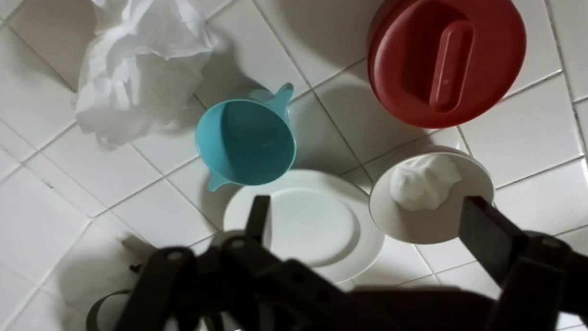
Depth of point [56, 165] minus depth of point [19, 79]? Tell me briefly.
Point [56, 165] sits 0.062 m further back.
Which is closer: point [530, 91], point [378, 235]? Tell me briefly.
Point [530, 91] sits closer.
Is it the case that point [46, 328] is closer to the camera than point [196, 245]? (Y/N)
Y.
